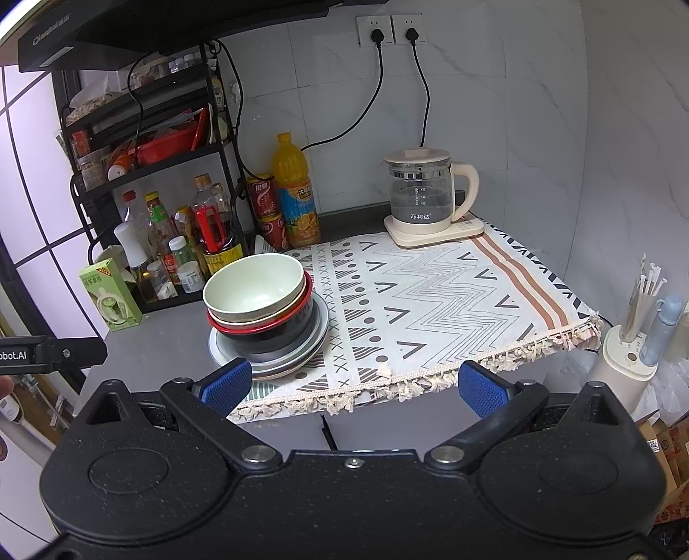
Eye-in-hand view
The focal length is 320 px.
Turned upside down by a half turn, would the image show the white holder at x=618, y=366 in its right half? no
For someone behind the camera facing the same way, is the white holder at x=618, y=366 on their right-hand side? yes
